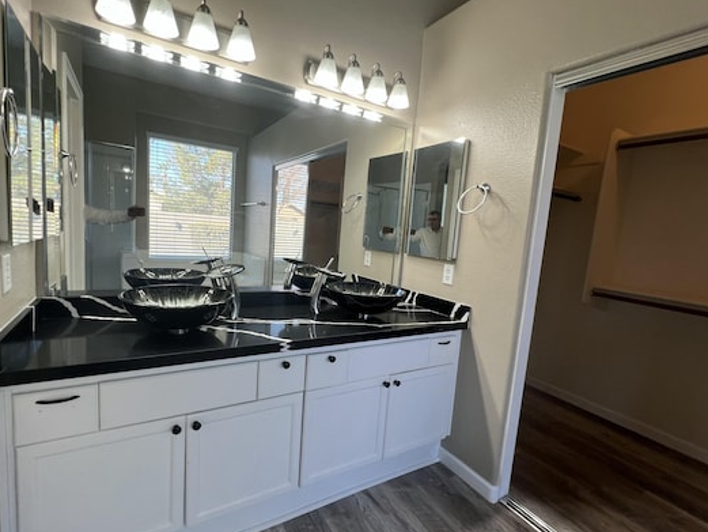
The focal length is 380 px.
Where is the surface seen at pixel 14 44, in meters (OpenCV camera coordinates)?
(-1.02, -0.67, 1.09)

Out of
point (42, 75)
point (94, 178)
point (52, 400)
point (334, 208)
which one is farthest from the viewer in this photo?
point (334, 208)

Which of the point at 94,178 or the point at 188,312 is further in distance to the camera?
the point at 94,178

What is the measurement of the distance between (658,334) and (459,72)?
226 centimetres

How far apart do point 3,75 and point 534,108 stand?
202 centimetres

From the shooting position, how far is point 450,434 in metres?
2.23

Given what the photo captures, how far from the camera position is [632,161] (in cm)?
286

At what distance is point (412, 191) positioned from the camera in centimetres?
249

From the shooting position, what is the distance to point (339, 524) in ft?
5.68

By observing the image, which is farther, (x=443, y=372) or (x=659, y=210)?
(x=659, y=210)

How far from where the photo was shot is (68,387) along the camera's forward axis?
111 cm

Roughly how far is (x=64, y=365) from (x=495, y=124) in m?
2.09

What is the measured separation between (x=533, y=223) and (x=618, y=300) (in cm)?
150

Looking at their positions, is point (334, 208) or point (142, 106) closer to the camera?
point (142, 106)

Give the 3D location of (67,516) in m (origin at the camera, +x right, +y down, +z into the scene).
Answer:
(-0.92, 0.81, 1.17)

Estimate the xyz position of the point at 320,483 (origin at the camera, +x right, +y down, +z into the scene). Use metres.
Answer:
(-0.17, 1.06, 1.81)

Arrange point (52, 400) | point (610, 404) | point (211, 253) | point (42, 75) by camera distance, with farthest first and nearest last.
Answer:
point (610, 404)
point (211, 253)
point (42, 75)
point (52, 400)

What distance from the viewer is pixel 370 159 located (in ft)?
8.01

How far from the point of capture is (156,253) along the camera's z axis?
1.80 metres

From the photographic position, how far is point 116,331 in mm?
1434

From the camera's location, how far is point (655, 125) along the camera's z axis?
2.79 metres

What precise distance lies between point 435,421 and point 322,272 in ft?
3.42

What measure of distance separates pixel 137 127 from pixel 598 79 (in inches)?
80.6
